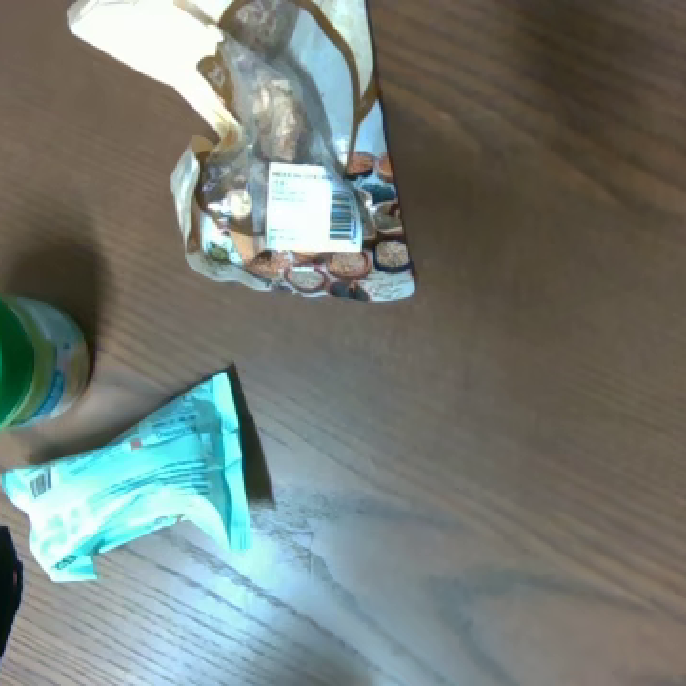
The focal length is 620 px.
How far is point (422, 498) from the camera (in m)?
0.317
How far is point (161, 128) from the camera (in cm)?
33.7
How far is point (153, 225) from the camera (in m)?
0.335
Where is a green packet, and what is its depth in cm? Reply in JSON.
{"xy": [161, 477], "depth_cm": 28.7}
